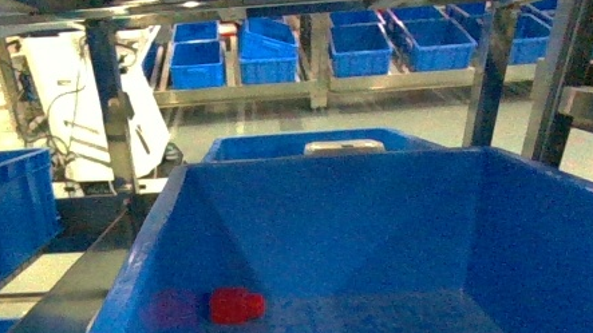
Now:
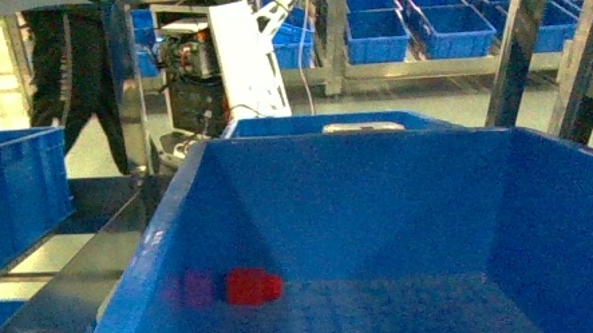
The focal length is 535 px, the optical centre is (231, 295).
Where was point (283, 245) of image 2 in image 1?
[265, 264]
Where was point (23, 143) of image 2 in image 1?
[9, 166]
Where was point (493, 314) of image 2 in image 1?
[470, 329]
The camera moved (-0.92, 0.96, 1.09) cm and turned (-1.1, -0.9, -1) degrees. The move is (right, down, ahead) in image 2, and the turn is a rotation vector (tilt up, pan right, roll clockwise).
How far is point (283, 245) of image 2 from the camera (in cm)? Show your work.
Match in image 1: (265, 264)
Lens distortion: small
Corrected for the turn = (265, 264) rotated by (1.1, 0.9, 1) degrees = (274, 254)
Disparity in x = 274 - 283 = -9 px, too small to triangulate
Depth: about 63.2 cm
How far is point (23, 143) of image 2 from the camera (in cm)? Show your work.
Match in image 1: (9, 166)
Lens distortion: small
Corrected for the turn = (9, 166) rotated by (1.1, 0.9, 1) degrees = (20, 152)
Disparity in y = 152 - 143 = 9 px, too small to triangulate
Depth: about 82.3 cm
